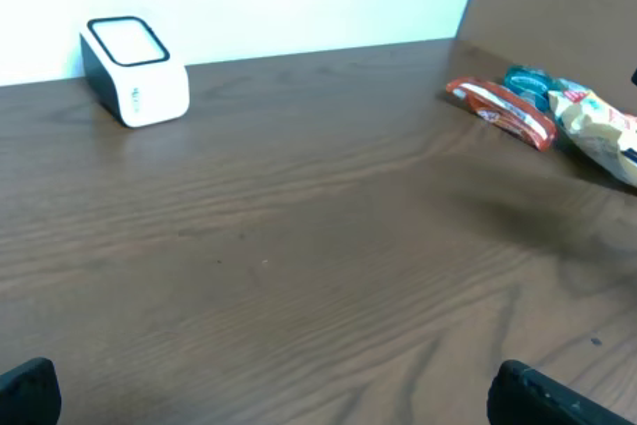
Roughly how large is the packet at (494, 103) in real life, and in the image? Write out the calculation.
Actual size ≈ 15.6 cm
Opposite edges: (454, 81), (554, 137)
Size in the image = sqrt((554 - 454)^2 + (137 - 81)^2) = 115 px
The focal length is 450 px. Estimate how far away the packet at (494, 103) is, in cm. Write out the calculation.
Distance from the camera = focal length * actual size / size in the image = 450 * 15.6 / 115 = 61.0 cm
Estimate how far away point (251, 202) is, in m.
0.440
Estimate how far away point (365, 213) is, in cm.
45.3
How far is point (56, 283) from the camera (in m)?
0.331
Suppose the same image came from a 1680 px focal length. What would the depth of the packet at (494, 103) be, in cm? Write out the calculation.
Distance from the camera = focal length * actual size / size in the image = 1680 * 15.6 / 115 = 227.9 cm
